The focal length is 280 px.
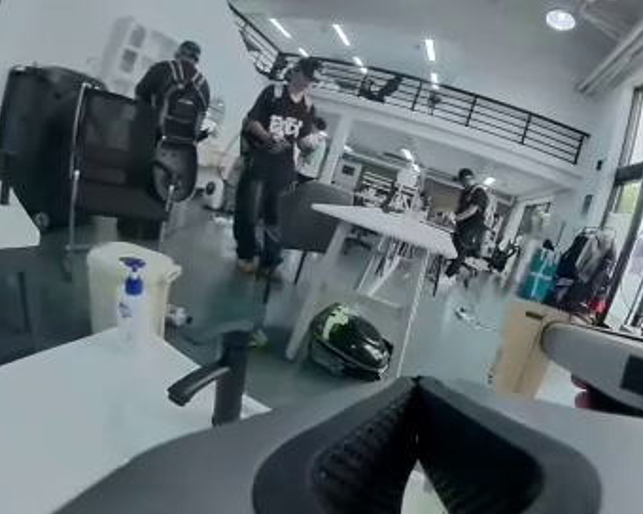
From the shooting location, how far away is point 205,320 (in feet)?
4.83

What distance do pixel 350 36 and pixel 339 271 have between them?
236.92 inches

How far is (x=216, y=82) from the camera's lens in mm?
3717

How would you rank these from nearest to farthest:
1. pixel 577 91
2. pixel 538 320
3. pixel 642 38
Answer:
pixel 538 320 → pixel 642 38 → pixel 577 91

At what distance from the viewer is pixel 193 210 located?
3.57 metres

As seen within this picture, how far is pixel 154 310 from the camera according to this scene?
1002mm

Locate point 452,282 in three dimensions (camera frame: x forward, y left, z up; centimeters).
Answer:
(347.0, -169.7, -35.8)

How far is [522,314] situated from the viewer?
0.16 metres

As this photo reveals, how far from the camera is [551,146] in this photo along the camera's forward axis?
419.7cm

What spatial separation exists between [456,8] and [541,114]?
113.45 inches

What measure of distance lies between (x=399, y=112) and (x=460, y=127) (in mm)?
1295

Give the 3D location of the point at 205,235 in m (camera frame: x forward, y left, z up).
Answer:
(2.794, 1.116, 0.197)

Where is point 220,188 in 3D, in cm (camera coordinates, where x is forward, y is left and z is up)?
(377.6, 134.3, 87.7)

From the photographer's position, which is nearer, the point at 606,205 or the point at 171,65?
the point at 171,65

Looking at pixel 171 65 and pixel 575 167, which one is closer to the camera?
pixel 171 65

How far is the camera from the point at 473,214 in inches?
117.15

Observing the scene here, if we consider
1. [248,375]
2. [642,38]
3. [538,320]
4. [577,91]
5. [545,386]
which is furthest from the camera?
[577,91]

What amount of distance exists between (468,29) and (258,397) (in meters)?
6.88

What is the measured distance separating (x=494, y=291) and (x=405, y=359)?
2.85 metres

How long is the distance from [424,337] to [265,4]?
326.62 inches

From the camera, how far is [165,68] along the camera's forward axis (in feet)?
5.94

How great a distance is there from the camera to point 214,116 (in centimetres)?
392.7

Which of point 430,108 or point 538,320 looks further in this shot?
point 430,108
